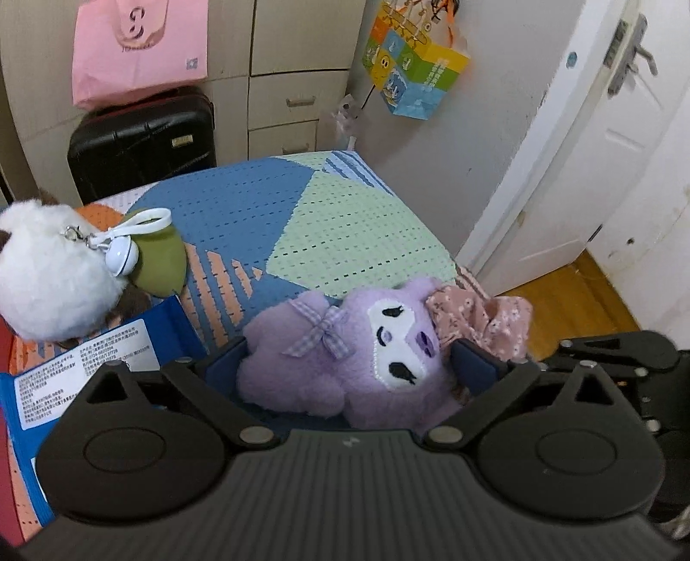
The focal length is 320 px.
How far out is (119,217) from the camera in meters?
0.186

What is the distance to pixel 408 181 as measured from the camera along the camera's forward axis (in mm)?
838

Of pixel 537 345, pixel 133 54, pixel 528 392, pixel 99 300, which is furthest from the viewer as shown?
pixel 537 345

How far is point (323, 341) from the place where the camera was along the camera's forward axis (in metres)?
0.118

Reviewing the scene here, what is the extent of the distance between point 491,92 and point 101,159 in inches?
31.26

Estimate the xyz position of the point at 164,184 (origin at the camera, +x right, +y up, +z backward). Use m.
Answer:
(-0.144, 0.065, -0.216)

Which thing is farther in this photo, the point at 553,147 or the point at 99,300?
the point at 553,147

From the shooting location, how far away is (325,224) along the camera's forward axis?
22.2cm

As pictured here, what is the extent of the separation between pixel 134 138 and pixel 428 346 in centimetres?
66.9

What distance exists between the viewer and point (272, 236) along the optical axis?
204 millimetres

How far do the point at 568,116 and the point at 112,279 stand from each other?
2.350 ft

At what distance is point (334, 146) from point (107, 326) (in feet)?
3.155

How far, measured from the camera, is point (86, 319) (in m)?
0.114

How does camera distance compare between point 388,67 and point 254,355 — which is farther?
point 388,67

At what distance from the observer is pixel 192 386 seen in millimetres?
79

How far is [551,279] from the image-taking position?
1202 millimetres

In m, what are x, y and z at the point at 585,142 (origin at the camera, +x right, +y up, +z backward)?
(0.520, 0.276, -0.524)

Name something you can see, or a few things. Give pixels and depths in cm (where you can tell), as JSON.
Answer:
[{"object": "purple plush toy", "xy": [345, 370], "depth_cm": 11.3}, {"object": "patchwork cover", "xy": [345, 215], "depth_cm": 23.2}, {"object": "blue printed package", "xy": [65, 380]}, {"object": "black suitcase", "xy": [142, 142], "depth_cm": 52.0}, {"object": "white door", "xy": [603, 151], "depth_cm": 58.6}, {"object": "pink floral cloth", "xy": [486, 314], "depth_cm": 14.6}]
